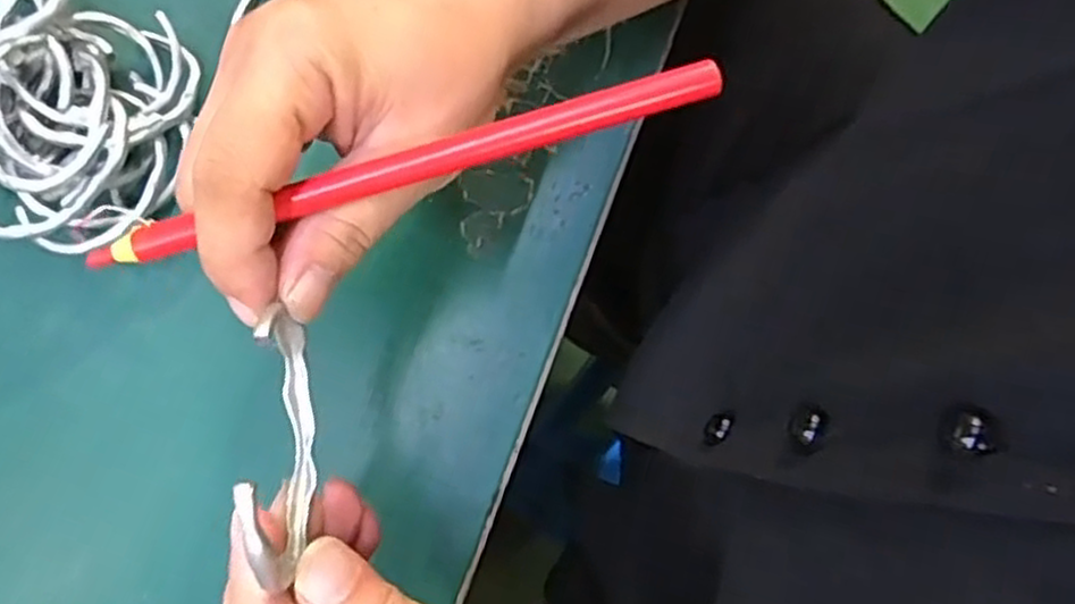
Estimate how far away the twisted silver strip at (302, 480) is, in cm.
20.5
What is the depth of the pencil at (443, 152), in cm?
20.7
